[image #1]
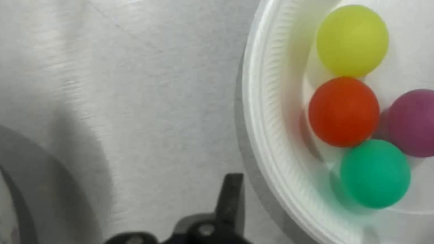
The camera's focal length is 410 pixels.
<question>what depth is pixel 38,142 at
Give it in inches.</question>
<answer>roughly 10.3 in</answer>
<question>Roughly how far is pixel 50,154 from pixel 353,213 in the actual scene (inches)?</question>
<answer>roughly 7.2 in</answer>
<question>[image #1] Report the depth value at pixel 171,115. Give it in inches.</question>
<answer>roughly 10.0 in</answer>
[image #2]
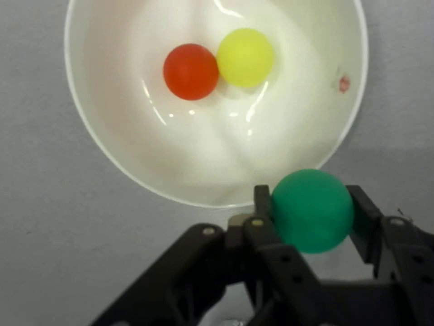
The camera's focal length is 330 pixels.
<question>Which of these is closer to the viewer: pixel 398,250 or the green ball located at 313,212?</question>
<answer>pixel 398,250</answer>
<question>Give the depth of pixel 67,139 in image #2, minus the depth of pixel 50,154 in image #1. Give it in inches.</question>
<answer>2.0 in</answer>
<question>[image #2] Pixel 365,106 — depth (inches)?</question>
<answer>roughly 10.1 in</answer>
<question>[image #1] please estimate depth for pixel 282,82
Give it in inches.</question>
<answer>roughly 9.2 in</answer>
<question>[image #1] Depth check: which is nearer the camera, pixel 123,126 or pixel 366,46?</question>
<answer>pixel 366,46</answer>
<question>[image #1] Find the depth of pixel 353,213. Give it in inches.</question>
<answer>roughly 9.2 in</answer>
